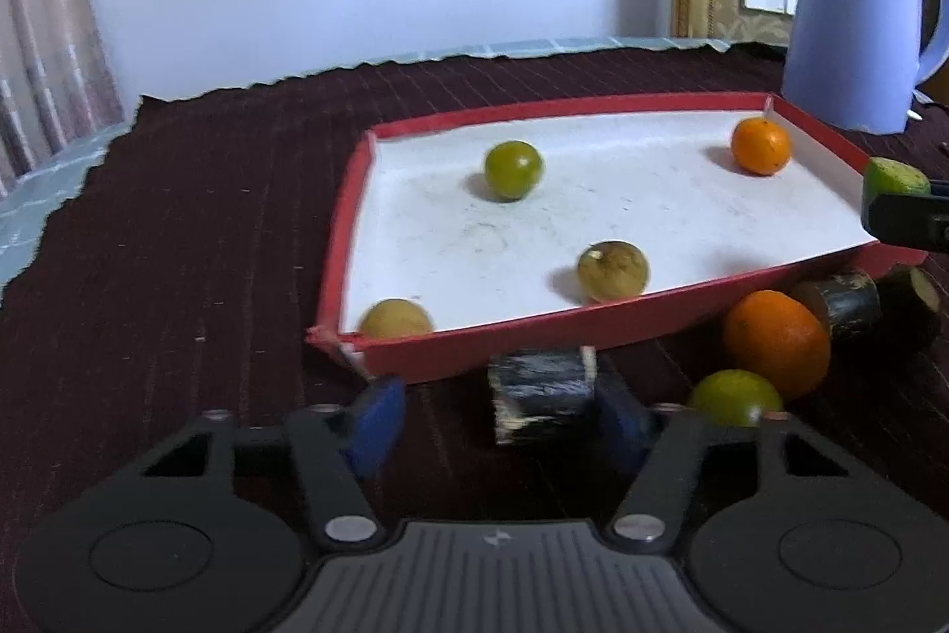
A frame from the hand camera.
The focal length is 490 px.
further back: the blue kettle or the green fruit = blue kettle
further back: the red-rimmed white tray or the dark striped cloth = dark striped cloth
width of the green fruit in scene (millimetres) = 35
